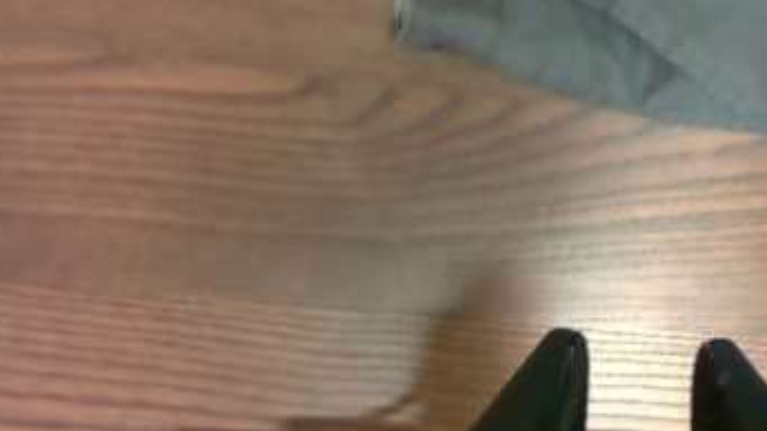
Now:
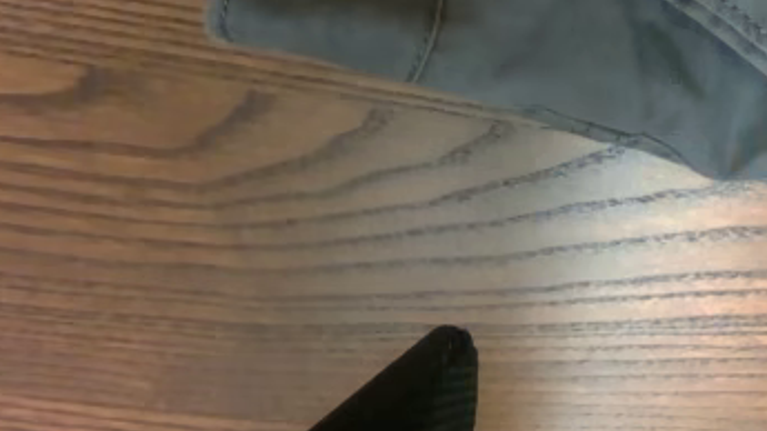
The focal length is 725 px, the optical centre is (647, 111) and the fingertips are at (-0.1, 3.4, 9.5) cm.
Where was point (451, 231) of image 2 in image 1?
[492, 167]
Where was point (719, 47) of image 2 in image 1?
[626, 36]
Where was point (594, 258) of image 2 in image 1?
[574, 181]
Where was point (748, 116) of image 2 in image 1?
[646, 76]
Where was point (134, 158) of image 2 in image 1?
[322, 128]
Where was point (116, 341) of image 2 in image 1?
[291, 253]
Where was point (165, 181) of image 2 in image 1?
[337, 141]
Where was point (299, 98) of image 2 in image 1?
[414, 90]
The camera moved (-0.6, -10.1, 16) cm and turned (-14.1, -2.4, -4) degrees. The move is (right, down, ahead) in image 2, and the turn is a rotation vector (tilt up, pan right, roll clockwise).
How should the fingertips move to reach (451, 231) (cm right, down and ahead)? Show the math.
In image 1: (492, 167)
Lens distortion: small
Corrected for the turn = (492, 167) rotated by (14.1, 2.4, 4) degrees = (525, -22)
Parallax in y = -22 − 231 = -253 px
Pixels from centre = -22 − 111 = -133 px
Depth = (focal length × move down − pixels from centre × move ahead) / parallax = (725 × (-10.1) − (-133) × 16) / (-253) = (-7322.5 − (-2128)) / (-253) = -5194.5 / (-253) = 20.5 cm
Right of the camera = (x − centre x) × depth / focal length = (451 − 647) × 20.5 / 725 = -5.5 cm
Down from the camera = (y − centre y) × depth / focal length = (231 − 111) × 20.5 / 725 = 3.4 cm
Offset = (right, down, depth) − fingertips = (-5.5, 3.4, 20.5) − (-0.1, 3.4, 9.5) = (-5.4, 0.0, 11.0) cm
Between the fingers? no
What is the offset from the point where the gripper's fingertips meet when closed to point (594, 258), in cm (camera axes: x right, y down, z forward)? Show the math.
In image 1: (574, 181)
Lens distortion: small
Corrected for the turn = (574, 181) rotated by (14.1, 2.4, 4) degrees = (606, -3)
Parallax in y = -3 − 258 = -261 px
Pixels from centre = -3 − 111 = -114 px
Depth = (focal length × move down − pixels from centre × move ahead) / parallax = (725 × (-10.1) − (-114) × 16) / (-261) = (-7322.5 − (-1824)) / (-261) = -5498.5 / (-261) = 21.1 cm
Right of the camera = (x − centre x) × depth / focal length = (594 − 647) × 21.1 / 725 = -1.5 cm
Down from the camera = (y − centre y) × depth / focal length = (258 − 111) × 21.1 / 725 = 4.3 cm
Offset = (right, down, depth) − fingertips = (-1.5, 4.3, 21.1) − (-0.1, 3.4, 9.5) = (-1.4, 0.9, 11.6) cm
Between the fingers? no
